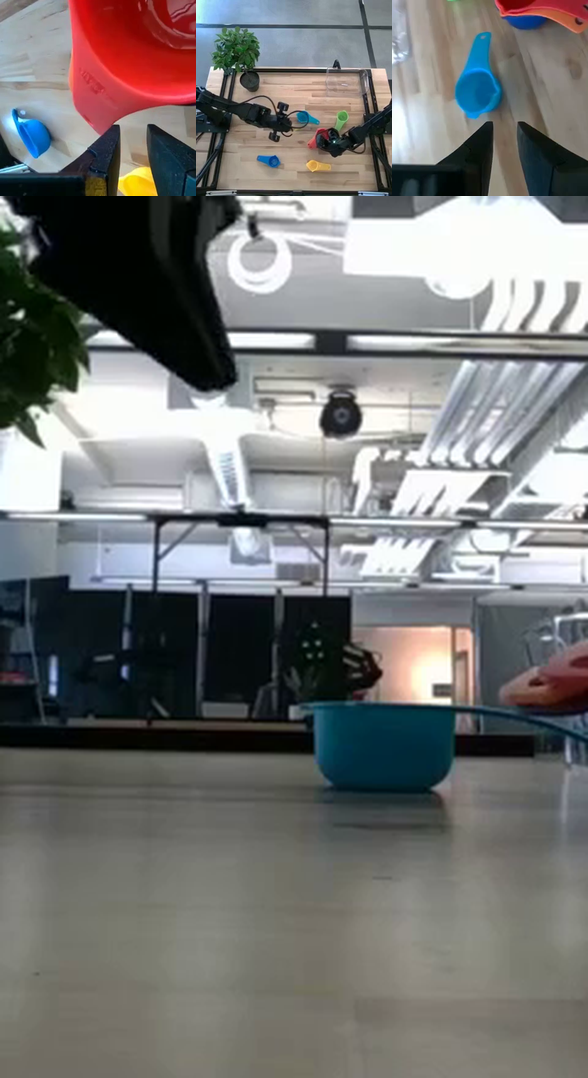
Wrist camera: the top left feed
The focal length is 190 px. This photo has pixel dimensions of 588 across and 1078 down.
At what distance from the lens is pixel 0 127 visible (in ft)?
1.79

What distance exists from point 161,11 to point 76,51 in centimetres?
5.6

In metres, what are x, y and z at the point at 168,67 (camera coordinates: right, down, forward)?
(0.033, -0.014, 0.087)

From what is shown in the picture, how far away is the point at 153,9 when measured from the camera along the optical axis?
0.357 feet

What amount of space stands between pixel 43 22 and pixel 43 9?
14 millimetres

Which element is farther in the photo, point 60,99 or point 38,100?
point 38,100

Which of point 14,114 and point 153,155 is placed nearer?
point 153,155

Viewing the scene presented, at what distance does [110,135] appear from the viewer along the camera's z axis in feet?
0.29

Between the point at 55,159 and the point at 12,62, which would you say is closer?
the point at 12,62

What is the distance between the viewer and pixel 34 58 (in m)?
0.26

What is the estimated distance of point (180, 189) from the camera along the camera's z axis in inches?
2.39

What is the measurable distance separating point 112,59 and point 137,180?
13.8cm

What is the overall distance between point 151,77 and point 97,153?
1.55 inches

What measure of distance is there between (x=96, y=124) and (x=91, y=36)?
0.05 m

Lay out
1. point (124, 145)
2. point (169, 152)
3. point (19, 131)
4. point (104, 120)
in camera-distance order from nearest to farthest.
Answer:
point (169, 152), point (104, 120), point (124, 145), point (19, 131)

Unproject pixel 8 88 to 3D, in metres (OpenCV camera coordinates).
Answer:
(-0.165, -0.017, 0.376)

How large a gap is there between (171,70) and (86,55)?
1.55 inches

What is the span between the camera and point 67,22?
18.8 cm

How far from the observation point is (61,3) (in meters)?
0.18

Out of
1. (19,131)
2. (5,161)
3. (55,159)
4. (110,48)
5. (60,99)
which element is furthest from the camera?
(5,161)

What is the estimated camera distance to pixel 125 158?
0.693ft

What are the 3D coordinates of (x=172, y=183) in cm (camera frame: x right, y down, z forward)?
(2.7, 3.1, 6.7)

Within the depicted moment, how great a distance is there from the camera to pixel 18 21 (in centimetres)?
25.0
